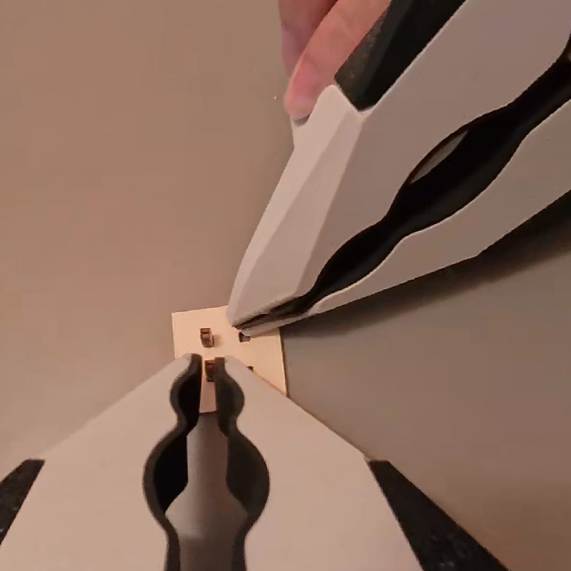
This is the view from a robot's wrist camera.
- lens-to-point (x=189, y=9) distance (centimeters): 21.3
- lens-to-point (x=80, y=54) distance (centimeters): 20.8
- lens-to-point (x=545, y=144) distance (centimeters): 13.8
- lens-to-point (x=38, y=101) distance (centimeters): 20.0
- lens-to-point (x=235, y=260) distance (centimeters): 17.5
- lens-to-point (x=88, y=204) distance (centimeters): 18.4
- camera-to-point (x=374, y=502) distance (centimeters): 8.5
